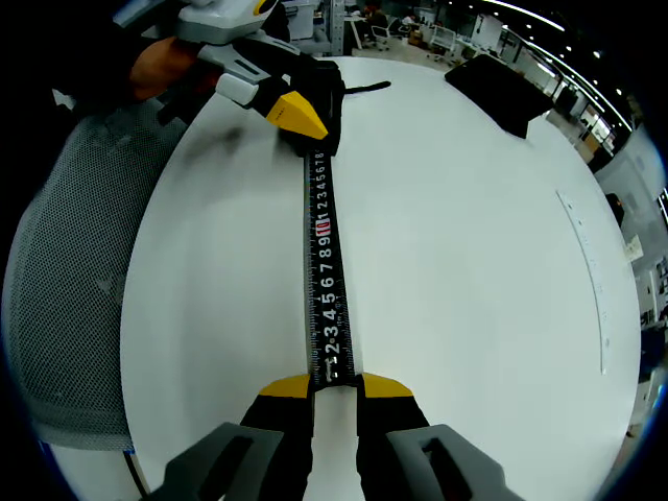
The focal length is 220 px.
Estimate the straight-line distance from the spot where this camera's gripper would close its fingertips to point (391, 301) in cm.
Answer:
5.4

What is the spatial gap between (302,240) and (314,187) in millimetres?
45

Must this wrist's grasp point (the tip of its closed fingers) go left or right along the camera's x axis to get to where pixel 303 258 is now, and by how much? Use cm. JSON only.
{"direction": "left", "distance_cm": 2.7}

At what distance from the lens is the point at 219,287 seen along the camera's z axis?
0.146 meters

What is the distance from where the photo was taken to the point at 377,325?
139 mm

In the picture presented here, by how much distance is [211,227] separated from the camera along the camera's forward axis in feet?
0.540

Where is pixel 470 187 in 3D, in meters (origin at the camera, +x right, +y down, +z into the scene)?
(0.136, -0.079, 0.185)

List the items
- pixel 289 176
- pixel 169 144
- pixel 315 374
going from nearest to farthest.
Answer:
1. pixel 315 374
2. pixel 289 176
3. pixel 169 144

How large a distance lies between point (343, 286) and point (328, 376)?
51mm

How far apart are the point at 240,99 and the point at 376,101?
0.645ft

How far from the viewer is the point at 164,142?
0.713 feet

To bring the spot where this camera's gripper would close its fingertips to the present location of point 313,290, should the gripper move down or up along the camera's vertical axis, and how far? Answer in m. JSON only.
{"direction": "up", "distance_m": 0.047}

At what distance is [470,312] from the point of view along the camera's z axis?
14.2cm

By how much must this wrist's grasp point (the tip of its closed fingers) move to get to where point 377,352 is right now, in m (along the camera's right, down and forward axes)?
(0.023, -0.006, 0.008)

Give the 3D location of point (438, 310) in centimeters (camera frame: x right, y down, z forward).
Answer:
(7.3, 3.2, 14.3)

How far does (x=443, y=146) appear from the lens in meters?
0.205

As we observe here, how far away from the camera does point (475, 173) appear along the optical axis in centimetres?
19.3

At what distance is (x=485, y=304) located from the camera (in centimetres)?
14.4

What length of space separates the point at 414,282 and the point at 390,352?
0.052m

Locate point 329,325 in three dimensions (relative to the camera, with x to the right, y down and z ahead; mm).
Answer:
(-3, 33, 118)

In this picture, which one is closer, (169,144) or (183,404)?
(183,404)

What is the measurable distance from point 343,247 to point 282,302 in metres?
0.057

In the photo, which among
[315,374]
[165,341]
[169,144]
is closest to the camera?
[315,374]

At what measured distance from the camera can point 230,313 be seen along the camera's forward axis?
0.140m

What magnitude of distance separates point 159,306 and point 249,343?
0.091 m

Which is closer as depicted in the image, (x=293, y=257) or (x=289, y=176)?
(x=293, y=257)

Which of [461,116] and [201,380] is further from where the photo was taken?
[461,116]
